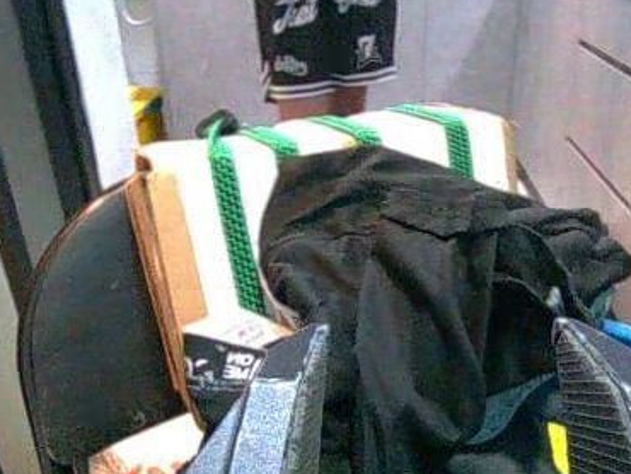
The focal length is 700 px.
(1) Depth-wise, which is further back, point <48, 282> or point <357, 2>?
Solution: point <357, 2>
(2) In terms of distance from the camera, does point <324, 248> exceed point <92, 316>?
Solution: nope
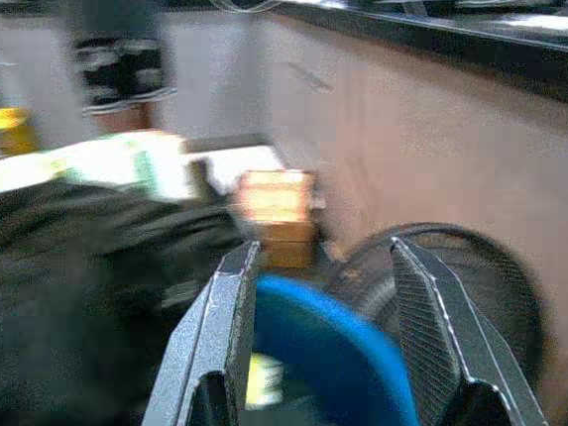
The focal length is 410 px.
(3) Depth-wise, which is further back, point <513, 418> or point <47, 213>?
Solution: point <47, 213>
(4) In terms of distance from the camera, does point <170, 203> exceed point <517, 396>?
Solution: yep
